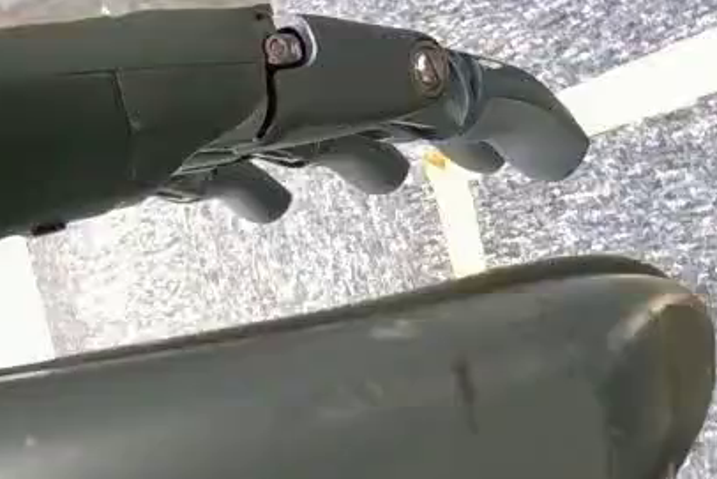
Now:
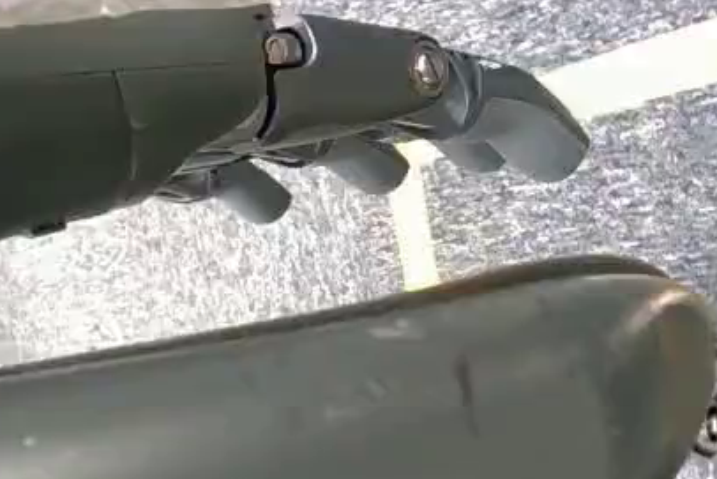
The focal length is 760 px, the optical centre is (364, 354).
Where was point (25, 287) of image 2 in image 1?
[91, 324]
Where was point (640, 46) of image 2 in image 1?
[688, 43]
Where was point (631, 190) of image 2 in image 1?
[686, 190]
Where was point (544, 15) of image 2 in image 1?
[588, 20]
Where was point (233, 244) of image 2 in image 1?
[288, 271]
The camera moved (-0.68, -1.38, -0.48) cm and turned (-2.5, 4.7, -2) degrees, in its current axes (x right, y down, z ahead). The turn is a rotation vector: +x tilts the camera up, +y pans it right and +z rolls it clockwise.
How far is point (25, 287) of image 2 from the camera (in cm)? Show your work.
Match in image 1: (91, 324)
Lens distortion: small
Corrected for the turn = (91, 324) rotated by (2.5, -4.7, 2) degrees = (19, 278)
Shift in y = 278 - 287 = -9 px, too small to triangulate
Estimated depth ~ 136.1 cm
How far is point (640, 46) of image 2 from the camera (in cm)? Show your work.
Match in image 1: (688, 43)
Lens distortion: small
Corrected for the turn = (688, 43) rotated by (2.5, -4.7, 2) degrees = (633, 25)
Shift in y = 25 - 46 = -21 px
Pixels from centre = 25 - 354 = -329 px
Depth = (focal length * move down - pixels from centre * move ahead) / shift = (760 * (-1.38) - (-329) * (-0.48)) / (-21) = (-1048.8 - 157.92) / (-21) = -1206.72 / (-21) = 57.5 cm
